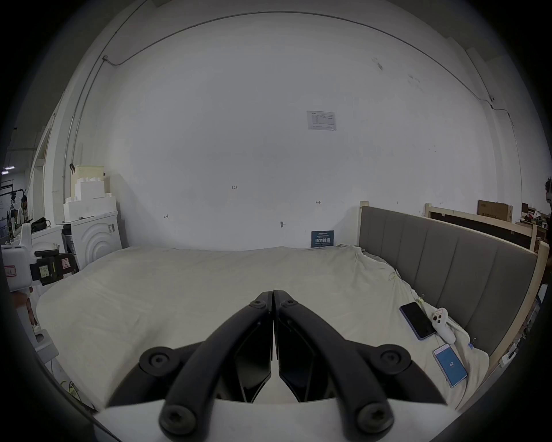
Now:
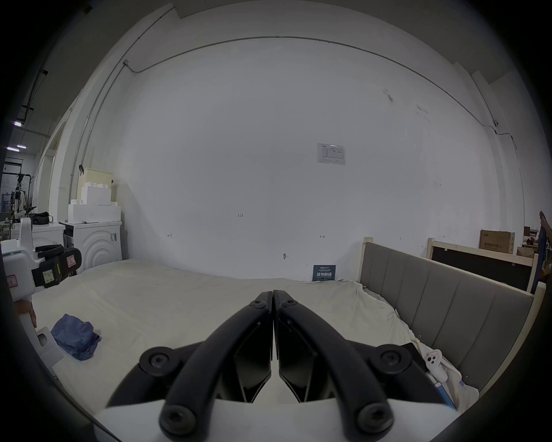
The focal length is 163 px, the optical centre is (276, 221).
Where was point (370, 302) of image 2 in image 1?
[370, 263]
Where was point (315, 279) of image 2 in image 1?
[313, 245]
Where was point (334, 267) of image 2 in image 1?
[332, 232]
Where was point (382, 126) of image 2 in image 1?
[372, 92]
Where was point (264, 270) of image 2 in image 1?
[262, 240]
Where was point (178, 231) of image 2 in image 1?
[174, 211]
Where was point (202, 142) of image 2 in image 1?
[190, 121]
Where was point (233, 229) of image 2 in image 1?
[227, 202]
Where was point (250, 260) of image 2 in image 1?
[247, 231]
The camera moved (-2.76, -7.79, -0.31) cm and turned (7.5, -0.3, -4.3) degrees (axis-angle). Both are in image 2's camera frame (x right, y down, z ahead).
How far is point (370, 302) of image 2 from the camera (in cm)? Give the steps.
Match in image 1: (370, 263)
Lens distortion: too large to triangulate
Depth ≈ 73.8 cm
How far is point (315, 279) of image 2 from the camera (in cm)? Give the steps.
Match in image 1: (313, 245)
Lens distortion: small
With the camera's turn undone = (313, 245) rotated by (-7.5, 0.3, 4.3) degrees = (312, 270)
Shift in y = 270 - 279 = -9 px, too small to triangulate
Depth ≈ 120.0 cm
